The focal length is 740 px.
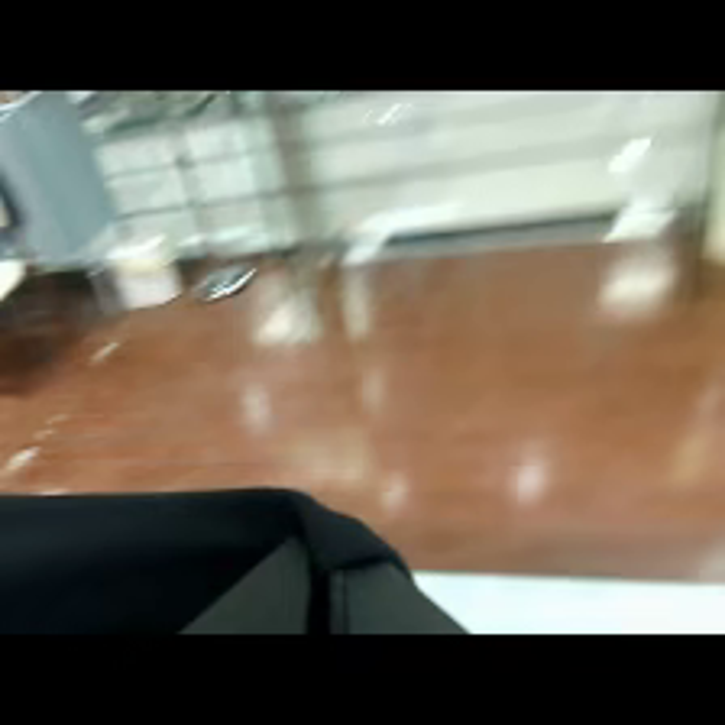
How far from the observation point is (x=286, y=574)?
0.16 metres

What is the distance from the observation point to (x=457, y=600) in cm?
81.7
